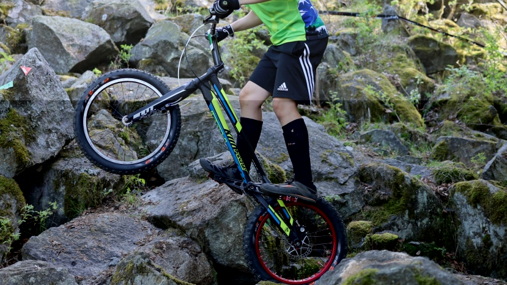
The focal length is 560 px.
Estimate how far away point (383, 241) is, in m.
4.707
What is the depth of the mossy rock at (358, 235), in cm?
493.0
